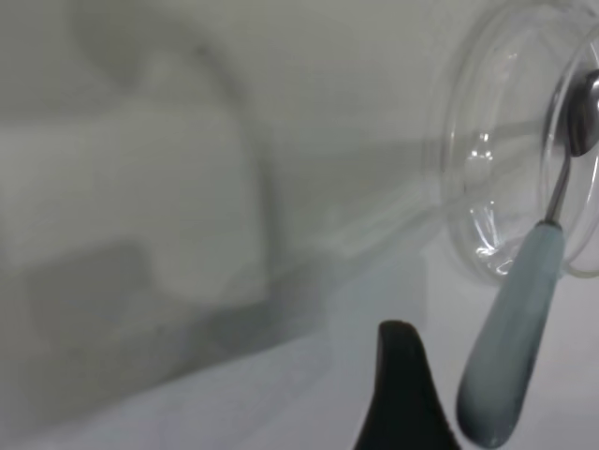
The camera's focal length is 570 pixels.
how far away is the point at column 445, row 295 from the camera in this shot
Looks like 6.8in.
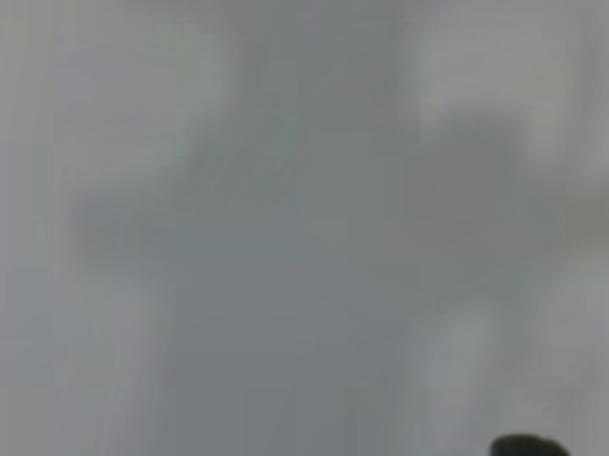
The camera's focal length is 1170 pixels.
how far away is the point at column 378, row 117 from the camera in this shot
Looks like 13.5in.
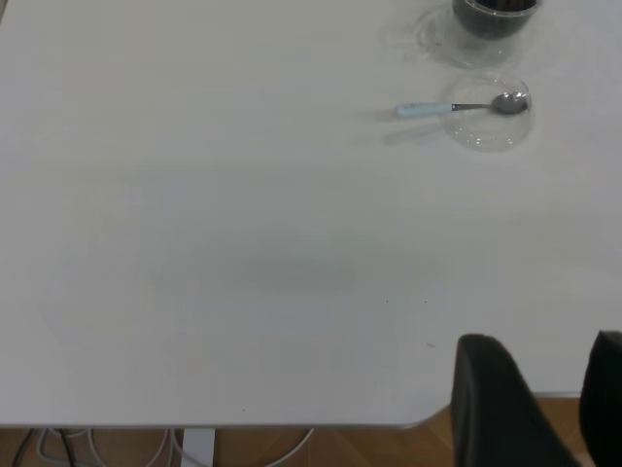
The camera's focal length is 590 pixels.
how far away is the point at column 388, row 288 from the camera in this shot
Looks like 19.3in.
